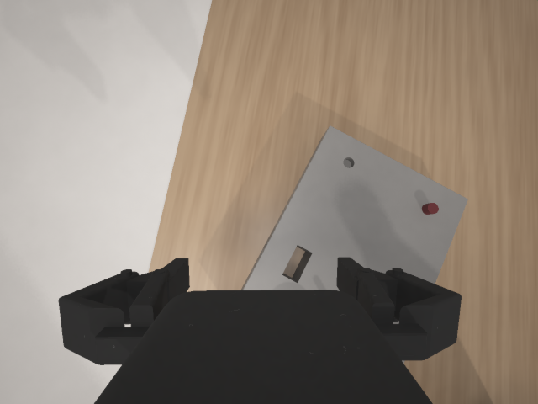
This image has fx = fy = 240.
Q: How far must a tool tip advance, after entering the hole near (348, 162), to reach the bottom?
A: 0.007 metres
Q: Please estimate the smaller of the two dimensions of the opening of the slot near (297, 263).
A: 0.015 metres
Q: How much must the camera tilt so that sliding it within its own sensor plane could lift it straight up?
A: 81 degrees
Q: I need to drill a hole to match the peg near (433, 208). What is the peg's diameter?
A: 0.010 metres
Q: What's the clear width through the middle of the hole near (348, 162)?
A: 0.010 metres
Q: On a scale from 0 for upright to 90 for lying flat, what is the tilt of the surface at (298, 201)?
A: 90 degrees
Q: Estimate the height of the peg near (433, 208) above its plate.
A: 0.008 metres
